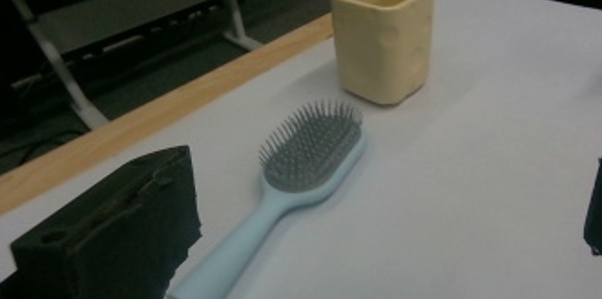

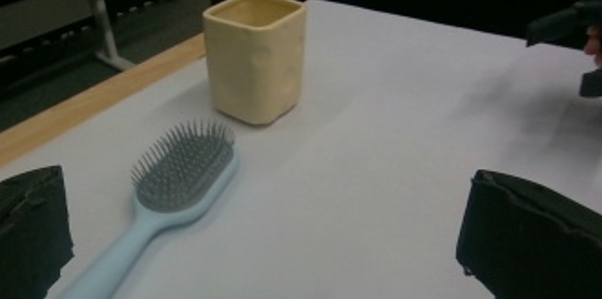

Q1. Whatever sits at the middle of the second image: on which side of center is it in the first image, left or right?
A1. Right

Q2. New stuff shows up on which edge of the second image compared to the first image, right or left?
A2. Right

